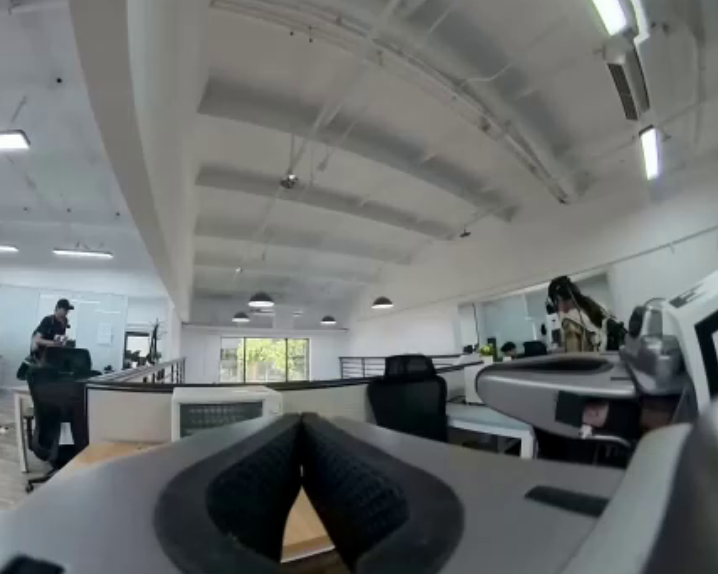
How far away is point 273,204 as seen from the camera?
3849mm

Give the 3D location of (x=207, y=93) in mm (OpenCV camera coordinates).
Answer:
(-1406, -2001, 1880)

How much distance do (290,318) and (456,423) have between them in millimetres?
4719

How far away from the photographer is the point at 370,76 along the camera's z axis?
6.834 ft

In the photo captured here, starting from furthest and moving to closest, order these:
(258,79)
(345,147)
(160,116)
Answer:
(345,147) > (258,79) > (160,116)

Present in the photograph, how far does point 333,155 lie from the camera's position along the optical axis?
3.19 meters

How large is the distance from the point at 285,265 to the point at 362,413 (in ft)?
15.19

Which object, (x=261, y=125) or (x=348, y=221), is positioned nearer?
(x=261, y=125)

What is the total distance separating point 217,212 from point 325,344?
11.977 ft

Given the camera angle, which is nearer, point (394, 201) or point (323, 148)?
point (323, 148)

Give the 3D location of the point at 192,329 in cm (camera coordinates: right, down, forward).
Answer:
(-355.0, 93.3, 464.2)

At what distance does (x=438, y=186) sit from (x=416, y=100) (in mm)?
1453

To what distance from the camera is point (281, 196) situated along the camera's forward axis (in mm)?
3678

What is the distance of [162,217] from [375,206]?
368.7 cm

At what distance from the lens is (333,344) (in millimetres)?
5813

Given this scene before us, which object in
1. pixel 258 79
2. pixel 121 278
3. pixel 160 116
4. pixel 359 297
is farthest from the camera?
pixel 359 297

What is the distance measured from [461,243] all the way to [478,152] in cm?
279.5

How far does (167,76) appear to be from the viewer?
0.90 meters

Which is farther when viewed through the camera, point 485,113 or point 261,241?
point 261,241

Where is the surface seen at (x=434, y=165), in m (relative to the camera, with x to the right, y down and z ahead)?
(1.152, -1.744, 3.575)

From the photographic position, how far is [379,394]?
1485 millimetres

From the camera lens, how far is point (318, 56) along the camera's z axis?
181.3 centimetres

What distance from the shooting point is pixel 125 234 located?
3.54 metres
